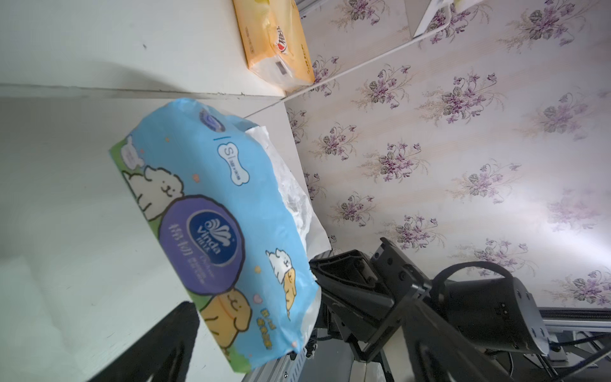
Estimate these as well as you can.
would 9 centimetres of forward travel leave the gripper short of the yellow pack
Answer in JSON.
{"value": true}
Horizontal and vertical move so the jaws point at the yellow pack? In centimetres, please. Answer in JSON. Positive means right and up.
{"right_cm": -3.3, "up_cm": 13.3}
